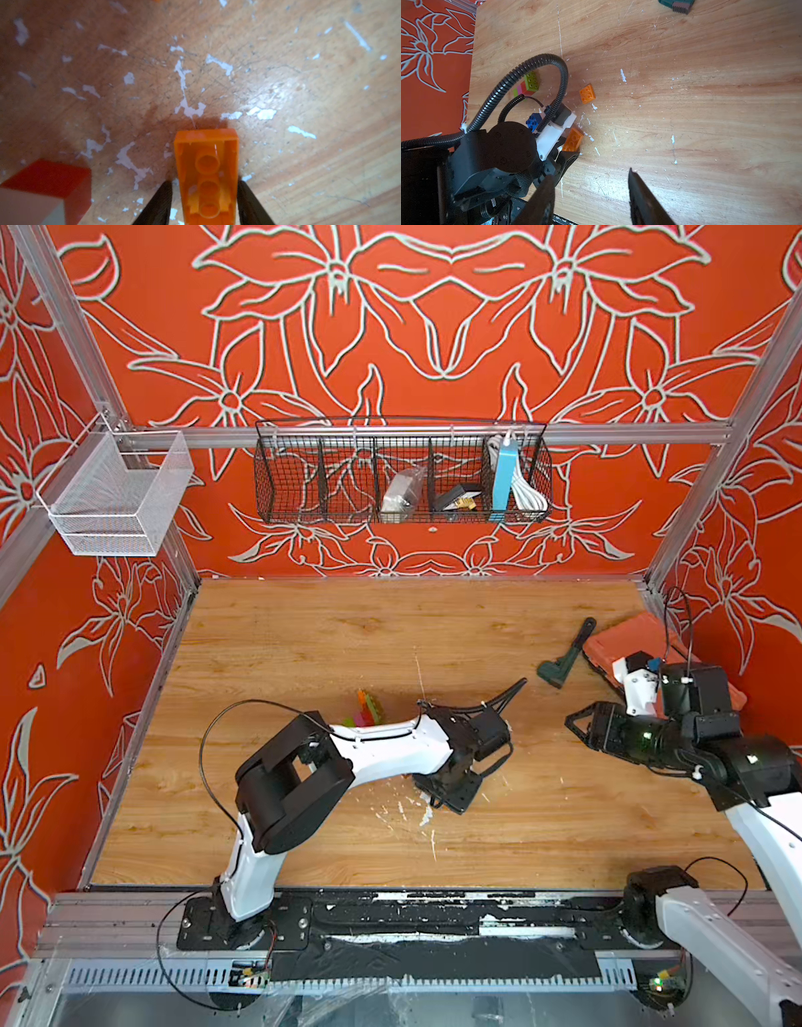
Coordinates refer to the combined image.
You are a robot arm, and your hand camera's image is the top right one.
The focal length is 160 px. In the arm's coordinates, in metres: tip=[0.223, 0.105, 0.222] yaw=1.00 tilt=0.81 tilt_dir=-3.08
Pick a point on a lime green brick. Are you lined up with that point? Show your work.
Lime green brick: pixel (531, 81)
Spot straight below the gripper: (656, 142)
Offset right in the image ≈ -0.320 m
Offset up in the image ≈ 0.137 m
Image right, in the arm's axes = (cos(yaw), sin(yaw)) = (cos(1.00), sin(1.00)) = (0.540, 0.841)
Image up, in the arm's axes = (-sin(yaw), cos(yaw)) = (-0.841, 0.540)
Move = offset right · image right + offset up · image up = -0.320 · (0.540, 0.841) + 0.137 · (-0.841, 0.540) = (-0.288, -0.195) m
New position = tip + move = (0.223, 0.105) + (-0.288, -0.195) = (-0.065, -0.090) m
Distance to move = √((-0.288)² + (-0.195)²) = 0.348 m
Lined up (within 0.02 m)? 0.348 ≥ 0.02, so no
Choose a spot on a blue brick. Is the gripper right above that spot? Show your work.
Blue brick: pixel (532, 121)
Spot straight below the gripper: (656, 142)
Offset right in the image ≈ -0.253 m
Offset up in the image ≈ 0.033 m
Image right, in the arm's axes = (cos(yaw), sin(yaw)) = (cos(1.00), sin(1.00)) = (0.540, 0.841)
Image up, in the arm's axes = (-sin(yaw), cos(yaw)) = (-0.841, 0.540)
Move = offset right · image right + offset up · image up = -0.253 · (0.540, 0.841) + 0.033 · (-0.841, 0.540) = (-0.164, -0.195) m
New position = tip + move = (0.223, 0.105) + (-0.164, -0.195) = (0.059, -0.090) m
Distance to move = √((-0.164)² + (-0.195)²) = 0.255 m
Lined up (within 0.02 m)? 0.255 ≥ 0.02, so no
